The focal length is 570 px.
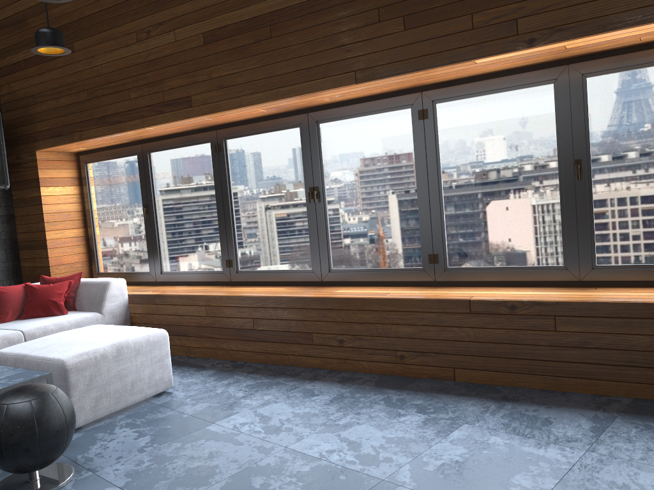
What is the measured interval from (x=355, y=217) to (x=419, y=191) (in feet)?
1.85

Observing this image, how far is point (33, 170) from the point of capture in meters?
5.66

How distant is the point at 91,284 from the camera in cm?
503

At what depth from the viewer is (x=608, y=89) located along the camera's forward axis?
3.40 metres

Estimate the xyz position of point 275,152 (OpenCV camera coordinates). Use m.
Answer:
(-0.43, -0.76, 4.69)

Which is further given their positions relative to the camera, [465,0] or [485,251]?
[485,251]

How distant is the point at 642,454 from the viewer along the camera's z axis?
244 centimetres

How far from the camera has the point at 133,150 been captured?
5.54m

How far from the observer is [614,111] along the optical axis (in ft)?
11.1

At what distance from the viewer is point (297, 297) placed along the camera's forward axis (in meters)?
4.15

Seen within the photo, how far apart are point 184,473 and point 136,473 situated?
9.7 inches

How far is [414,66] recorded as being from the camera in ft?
11.5

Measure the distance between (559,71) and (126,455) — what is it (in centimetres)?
333

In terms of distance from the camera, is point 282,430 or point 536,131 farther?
point 536,131

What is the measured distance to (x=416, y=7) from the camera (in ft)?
11.4

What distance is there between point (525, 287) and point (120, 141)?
12.8 ft

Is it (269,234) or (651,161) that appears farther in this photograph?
(269,234)

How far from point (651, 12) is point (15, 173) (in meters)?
5.71

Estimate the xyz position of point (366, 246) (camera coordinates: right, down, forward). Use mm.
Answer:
(306, 21, 4348)

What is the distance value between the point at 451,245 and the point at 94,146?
3.72m

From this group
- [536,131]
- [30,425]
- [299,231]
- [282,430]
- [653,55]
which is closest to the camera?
[30,425]

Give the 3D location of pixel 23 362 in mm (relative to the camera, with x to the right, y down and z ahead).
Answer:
(-1811, 707, 3385)

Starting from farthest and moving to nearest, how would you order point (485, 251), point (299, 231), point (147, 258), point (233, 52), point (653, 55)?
1. point (147, 258)
2. point (299, 231)
3. point (233, 52)
4. point (485, 251)
5. point (653, 55)
